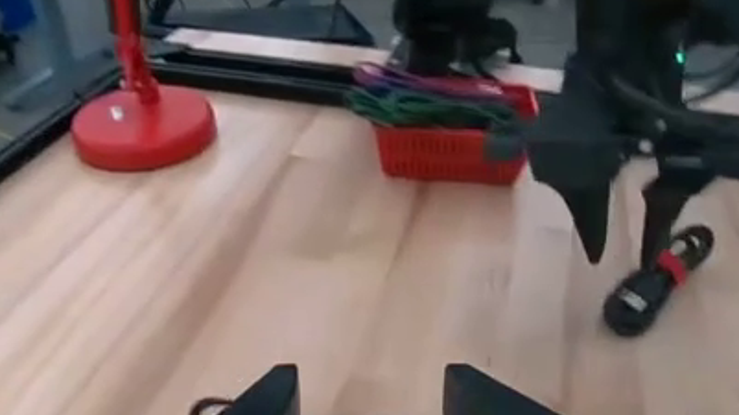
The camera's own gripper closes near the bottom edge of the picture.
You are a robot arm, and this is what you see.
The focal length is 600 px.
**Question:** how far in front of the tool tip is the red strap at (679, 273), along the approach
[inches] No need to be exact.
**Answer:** Approx. 13 inches

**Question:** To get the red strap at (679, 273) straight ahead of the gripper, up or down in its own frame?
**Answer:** Down

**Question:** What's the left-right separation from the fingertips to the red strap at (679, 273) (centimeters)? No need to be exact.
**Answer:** 25 centimeters to the right

